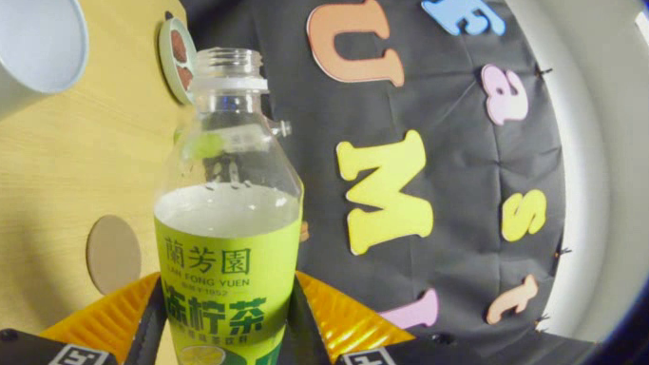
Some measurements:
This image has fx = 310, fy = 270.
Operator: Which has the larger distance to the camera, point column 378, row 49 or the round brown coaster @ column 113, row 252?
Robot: It would be point column 378, row 49.
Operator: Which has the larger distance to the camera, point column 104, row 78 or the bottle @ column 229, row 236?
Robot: It would be point column 104, row 78.
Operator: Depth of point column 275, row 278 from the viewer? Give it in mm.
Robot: Close to 120 millimetres.
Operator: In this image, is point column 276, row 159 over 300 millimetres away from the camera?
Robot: No.
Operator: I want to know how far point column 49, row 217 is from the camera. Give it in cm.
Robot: Point column 49, row 217 sits about 19.5 centimetres away.
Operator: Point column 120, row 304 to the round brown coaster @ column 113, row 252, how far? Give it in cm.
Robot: Roughly 25.3 centimetres in a straight line.
